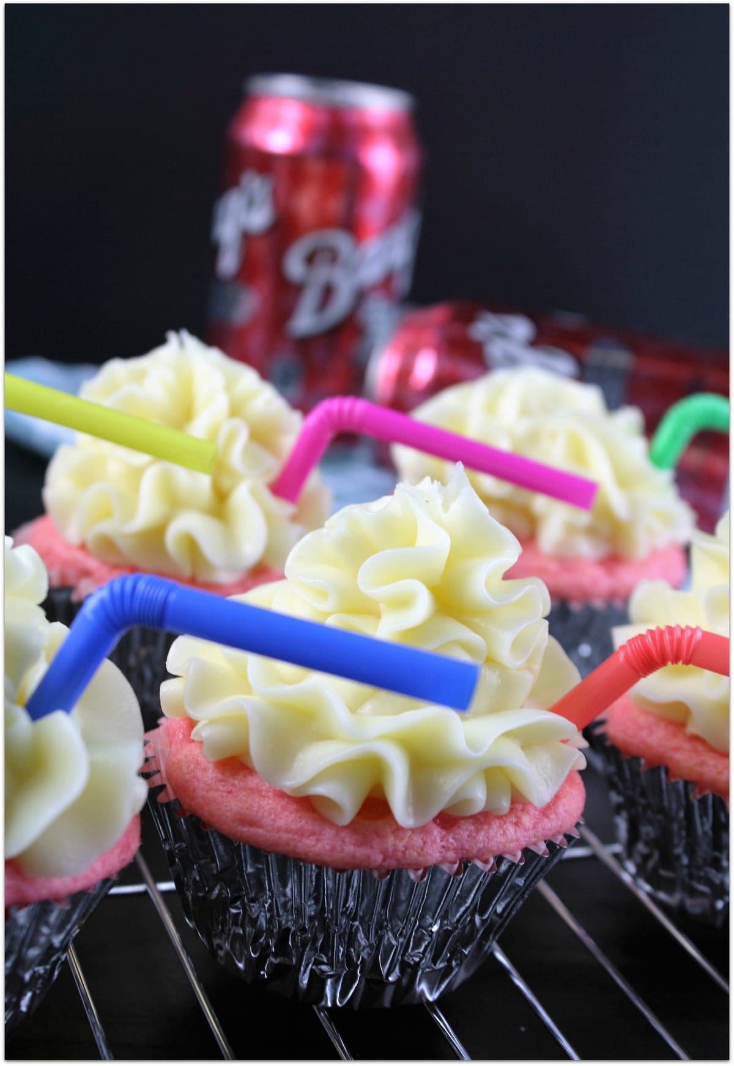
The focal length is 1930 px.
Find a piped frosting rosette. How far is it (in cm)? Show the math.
Position in the image: (375, 730)
Endpoints: (167, 715), (551, 637)
Size in the image = sqrt((551 - 167)^2 + (715 - 637)^2) = 392 px
Physical size: about 6.6 cm
Distance from the camera = focal length * physical size / size in the image = 1930 * 6.6 / 392 = 32.5 cm
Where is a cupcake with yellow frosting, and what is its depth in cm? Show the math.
Position in the image: (372, 772)
Endpoints: (287, 989), (470, 486)
Size in the image = sqrt((470 - 287)^2 + (989 - 486)^2) = 535 px
Physical size: about 9.0 cm
Distance from the camera = focal length * physical size / size in the image = 1930 * 9.0 / 535 = 32.5 cm
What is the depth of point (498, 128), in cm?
75.4
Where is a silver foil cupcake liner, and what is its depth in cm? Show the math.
Position in the image: (342, 916)
Endpoints: (179, 894), (502, 929)
Size in the image = sqrt((502 - 179)^2 + (929 - 894)^2) = 325 px
Physical size: about 5.5 cm
Distance from the camera = focal length * physical size / size in the image = 1930 * 5.5 / 325 = 32.7 cm
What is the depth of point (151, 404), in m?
0.412
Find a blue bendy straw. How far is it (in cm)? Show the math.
Position in the image: (246, 637)
Endpoints: (70, 631), (476, 666)
Size in the image = sqrt((476 - 70)^2 + (666 - 631)^2) = 408 px
Physical size: about 6.0 cm
Distance from the camera = focal length * physical size / size in the image = 1930 * 6.0 / 408 = 28.4 cm
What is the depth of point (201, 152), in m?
0.707
